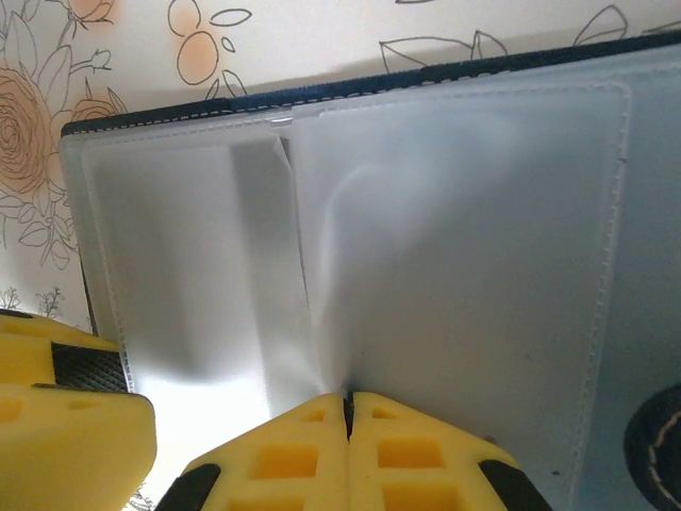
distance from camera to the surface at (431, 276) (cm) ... 7.9
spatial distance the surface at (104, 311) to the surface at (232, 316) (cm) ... 4.7
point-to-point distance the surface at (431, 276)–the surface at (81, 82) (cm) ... 10.9
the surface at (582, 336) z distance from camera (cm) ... 7.1
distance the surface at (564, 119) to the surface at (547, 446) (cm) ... 6.0
